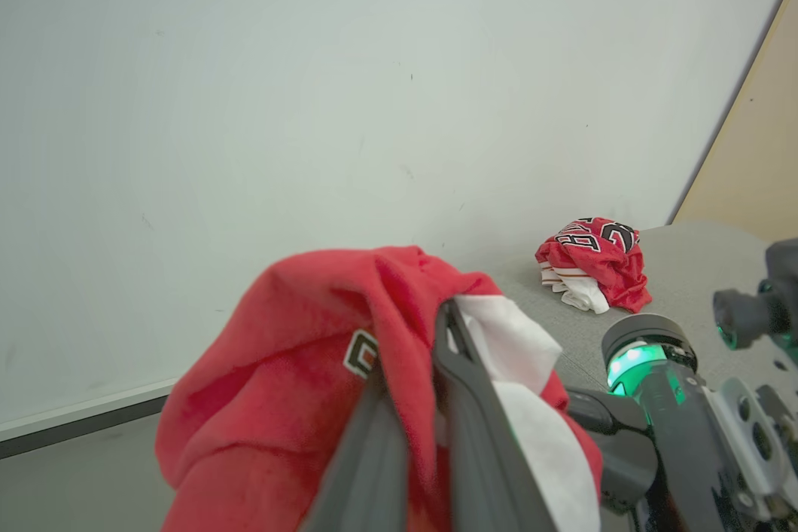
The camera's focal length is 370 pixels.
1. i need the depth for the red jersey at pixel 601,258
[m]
0.504
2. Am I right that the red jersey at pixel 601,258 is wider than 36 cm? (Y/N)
N
